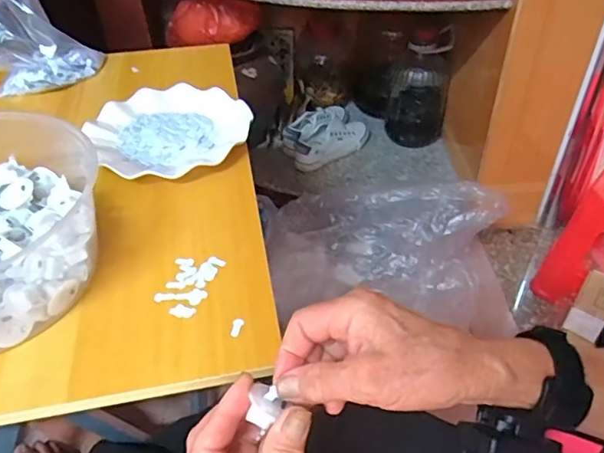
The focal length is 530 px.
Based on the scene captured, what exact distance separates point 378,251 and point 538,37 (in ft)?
1.70

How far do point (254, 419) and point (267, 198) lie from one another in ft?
3.50

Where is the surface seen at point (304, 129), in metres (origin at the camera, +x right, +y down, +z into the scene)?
(0.009, -0.268, 1.446)

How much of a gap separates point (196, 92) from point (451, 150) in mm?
911

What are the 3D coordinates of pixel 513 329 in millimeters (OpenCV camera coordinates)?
(432, 210, 1064)

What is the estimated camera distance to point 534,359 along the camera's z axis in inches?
12.22

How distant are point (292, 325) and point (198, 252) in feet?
0.64

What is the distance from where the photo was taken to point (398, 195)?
98.5 cm

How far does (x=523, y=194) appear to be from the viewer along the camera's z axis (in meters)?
1.25

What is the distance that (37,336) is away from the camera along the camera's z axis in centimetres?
43.0

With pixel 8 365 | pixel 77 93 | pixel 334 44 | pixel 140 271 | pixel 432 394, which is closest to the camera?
pixel 432 394

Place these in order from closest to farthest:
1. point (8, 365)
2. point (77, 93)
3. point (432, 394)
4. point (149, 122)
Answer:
point (432, 394) < point (8, 365) < point (149, 122) < point (77, 93)

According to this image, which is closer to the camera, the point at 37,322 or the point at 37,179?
the point at 37,322

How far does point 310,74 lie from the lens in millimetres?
1632

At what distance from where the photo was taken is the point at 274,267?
1.06m

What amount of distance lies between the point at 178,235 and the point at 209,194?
6.0 cm

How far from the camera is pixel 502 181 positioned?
124.5 cm

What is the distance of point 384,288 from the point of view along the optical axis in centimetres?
103.3

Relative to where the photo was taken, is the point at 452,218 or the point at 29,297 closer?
the point at 29,297

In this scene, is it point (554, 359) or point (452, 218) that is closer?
point (554, 359)

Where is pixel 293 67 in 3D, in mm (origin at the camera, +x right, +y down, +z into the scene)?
(-24, -499, 1650)

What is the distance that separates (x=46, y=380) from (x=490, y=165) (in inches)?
42.16

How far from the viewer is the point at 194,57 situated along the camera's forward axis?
821 millimetres
